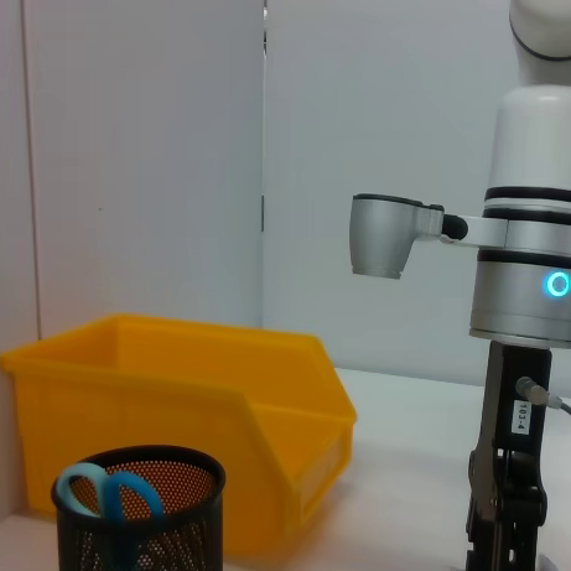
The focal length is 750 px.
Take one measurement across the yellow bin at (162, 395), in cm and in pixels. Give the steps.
Physical span ≈ 23.9 cm
Edges: (17, 417), (350, 453)
Span in the image = √((350 − 17)² + (453 − 417)²) = 335 px
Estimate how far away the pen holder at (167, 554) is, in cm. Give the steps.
Physical span ≈ 7.5 cm
Edges: (57, 520), (221, 520)
Span in the image = 221 − 57 = 164 px
Depth = focal length × physical span / span in the image = 750 × 7.5 / 164 = 34.3 cm
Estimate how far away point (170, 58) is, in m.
0.69
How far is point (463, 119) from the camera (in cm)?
82.3
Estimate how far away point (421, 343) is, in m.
0.89
